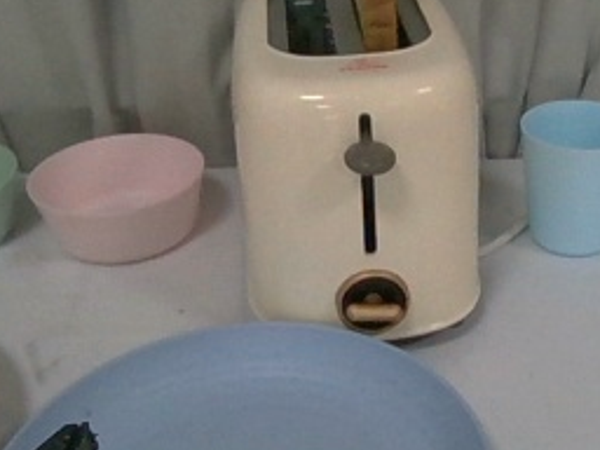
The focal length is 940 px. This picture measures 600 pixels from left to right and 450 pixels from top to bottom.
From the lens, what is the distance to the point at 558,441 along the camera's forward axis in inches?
18.17

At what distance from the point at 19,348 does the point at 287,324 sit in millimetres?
167

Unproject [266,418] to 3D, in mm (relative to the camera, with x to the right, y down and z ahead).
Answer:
(-17, 99, 480)

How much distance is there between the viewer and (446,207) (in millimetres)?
496

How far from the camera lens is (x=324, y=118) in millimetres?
470

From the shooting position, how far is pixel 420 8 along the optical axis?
21.92 inches

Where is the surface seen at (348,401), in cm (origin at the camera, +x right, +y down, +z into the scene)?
(2.5, 9.1, 48.2)

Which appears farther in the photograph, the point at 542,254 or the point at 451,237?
the point at 542,254

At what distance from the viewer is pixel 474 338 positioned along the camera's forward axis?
539 millimetres

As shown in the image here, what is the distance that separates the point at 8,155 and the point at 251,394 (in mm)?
305

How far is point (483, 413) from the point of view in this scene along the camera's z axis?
48.4 centimetres

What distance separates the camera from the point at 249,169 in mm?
502

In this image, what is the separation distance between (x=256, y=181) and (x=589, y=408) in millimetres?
212

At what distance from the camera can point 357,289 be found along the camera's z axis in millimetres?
498

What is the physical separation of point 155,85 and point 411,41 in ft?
0.797

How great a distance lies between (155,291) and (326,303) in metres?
0.140

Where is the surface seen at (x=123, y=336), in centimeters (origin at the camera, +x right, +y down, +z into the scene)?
(-10.4, 6.6, 56.4)

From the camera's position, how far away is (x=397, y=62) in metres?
0.487

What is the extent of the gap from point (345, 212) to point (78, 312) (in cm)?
19.7
